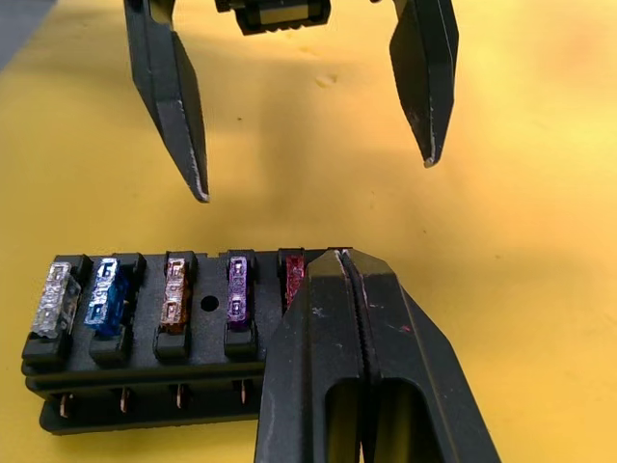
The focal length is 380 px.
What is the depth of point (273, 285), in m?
0.12
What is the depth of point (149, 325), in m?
0.11
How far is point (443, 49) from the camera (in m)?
0.12
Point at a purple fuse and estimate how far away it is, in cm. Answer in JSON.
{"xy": [238, 267], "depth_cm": 11.6}
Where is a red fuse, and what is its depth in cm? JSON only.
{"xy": [174, 315], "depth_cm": 10.5}
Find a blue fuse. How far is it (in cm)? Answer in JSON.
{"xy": [106, 308], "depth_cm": 10.1}
